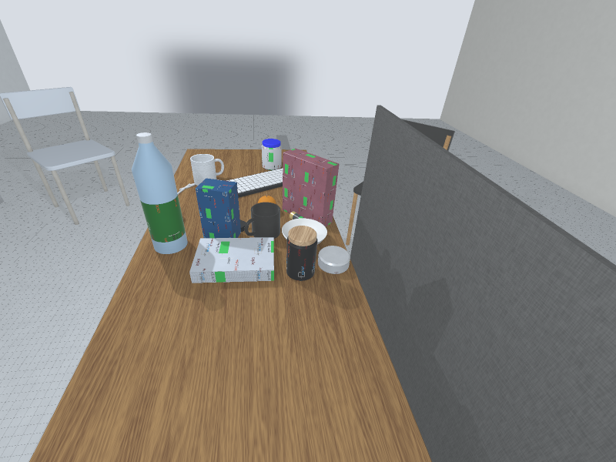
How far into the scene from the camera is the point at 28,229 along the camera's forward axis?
218.2cm

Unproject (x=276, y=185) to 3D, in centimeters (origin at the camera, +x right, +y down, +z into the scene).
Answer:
(-12.4, -17.8, 117.8)

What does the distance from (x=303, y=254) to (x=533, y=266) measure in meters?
0.51

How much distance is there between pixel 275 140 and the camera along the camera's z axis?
4.266 feet

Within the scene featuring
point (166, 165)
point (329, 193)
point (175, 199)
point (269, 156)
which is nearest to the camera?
point (166, 165)

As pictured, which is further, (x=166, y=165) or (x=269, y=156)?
(x=269, y=156)

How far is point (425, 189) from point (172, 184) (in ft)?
2.73

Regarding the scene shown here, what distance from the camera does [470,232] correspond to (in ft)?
2.83

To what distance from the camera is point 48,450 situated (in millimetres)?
447

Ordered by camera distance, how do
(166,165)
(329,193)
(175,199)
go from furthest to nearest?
(329,193), (175,199), (166,165)

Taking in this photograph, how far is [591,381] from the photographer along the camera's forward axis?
55.5 centimetres

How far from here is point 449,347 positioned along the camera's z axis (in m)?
0.98

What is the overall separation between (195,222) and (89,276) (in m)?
1.34

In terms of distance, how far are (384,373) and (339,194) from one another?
242.9cm

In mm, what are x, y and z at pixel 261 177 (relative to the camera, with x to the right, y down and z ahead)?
(-187, -215, 1219)

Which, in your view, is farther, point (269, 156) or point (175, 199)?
point (269, 156)

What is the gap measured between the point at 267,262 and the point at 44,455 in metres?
0.50

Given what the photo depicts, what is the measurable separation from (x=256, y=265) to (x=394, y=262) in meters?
0.80

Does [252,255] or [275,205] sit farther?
[275,205]

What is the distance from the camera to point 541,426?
66.0 cm

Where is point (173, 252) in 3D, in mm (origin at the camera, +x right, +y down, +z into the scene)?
(-367, 58, 828)

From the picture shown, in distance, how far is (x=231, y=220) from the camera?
32.71 inches

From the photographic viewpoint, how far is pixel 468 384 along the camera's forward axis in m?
0.89
